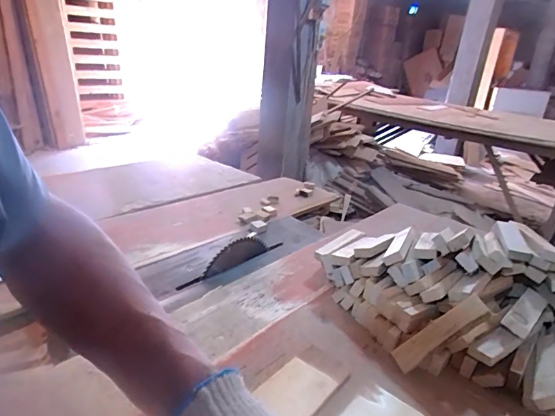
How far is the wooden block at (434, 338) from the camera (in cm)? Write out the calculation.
Endpoints: (397, 364), (481, 301)
Actual size: about 16.0 cm
Size in pixels = sqrt((481 - 397)^2 + (364 - 301)^2) = 105 px
Focal length: about 390 px
Distance from the camera = focal length * actual size / size in pixels = 390 * 16.0 / 105 = 59.4 cm
